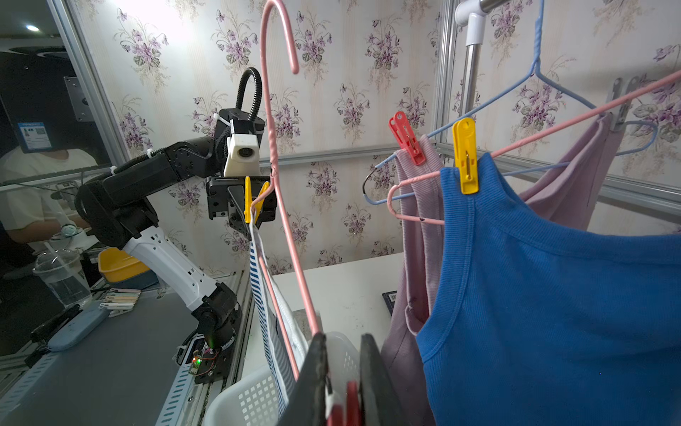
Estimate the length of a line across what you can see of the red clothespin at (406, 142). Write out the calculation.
Physical size ≈ 5.8 cm
Edges: (394, 115), (418, 165)
Size in the image = √((418 - 394)² + (165 - 115)²) = 55 px
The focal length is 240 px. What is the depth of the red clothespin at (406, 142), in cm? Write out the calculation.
Distance = focal length × physical size / size in the image = 240 × 5.8 / 55 = 25.3 cm
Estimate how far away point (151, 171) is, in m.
0.438
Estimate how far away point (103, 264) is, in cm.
83.1
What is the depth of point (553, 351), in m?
0.244
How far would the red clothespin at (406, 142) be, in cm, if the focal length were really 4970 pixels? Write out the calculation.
Distance = focal length × physical size / size in the image = 4970 × 5.8 / 55 = 524.1 cm
